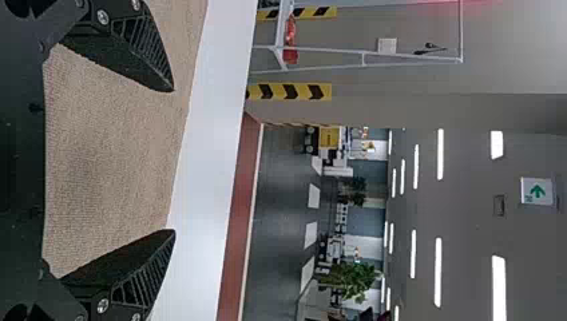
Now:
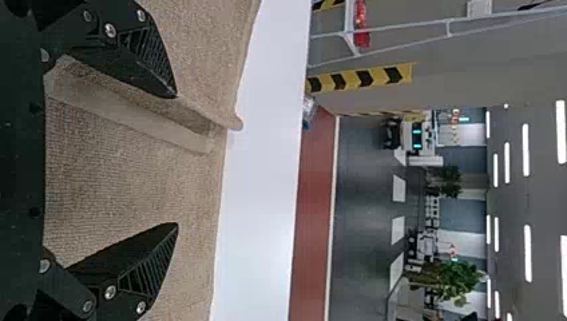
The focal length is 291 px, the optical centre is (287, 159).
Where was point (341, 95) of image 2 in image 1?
[268, 104]
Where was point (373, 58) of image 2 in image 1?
[299, 74]
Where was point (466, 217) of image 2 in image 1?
[368, 223]
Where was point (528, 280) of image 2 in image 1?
[412, 276]
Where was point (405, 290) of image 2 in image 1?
[314, 292]
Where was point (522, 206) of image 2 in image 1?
[411, 215]
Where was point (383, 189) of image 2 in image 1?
[299, 196]
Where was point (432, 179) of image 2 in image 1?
[343, 188]
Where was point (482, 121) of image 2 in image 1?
[385, 138]
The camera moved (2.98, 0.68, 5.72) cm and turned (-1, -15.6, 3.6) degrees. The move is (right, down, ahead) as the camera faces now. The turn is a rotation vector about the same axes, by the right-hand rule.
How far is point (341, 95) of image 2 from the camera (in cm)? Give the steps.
In image 1: (268, 104)
Lens distortion: small
Without the rotation = (268, 104) rotated by (1, 15.6, -3.6) degrees = (344, 96)
Shift in x = 344 - 341 = 3 px, too small to triangulate
Estimated depth ≈ 229.1 cm
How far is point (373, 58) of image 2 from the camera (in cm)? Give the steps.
In image 1: (299, 74)
Lens distortion: small
Without the rotation = (299, 74) rotated by (1, 15.6, -3.6) degrees = (376, 61)
Shift in x = 376 - 373 = 3 px, too small to triangulate
Estimated depth ≈ 194.0 cm
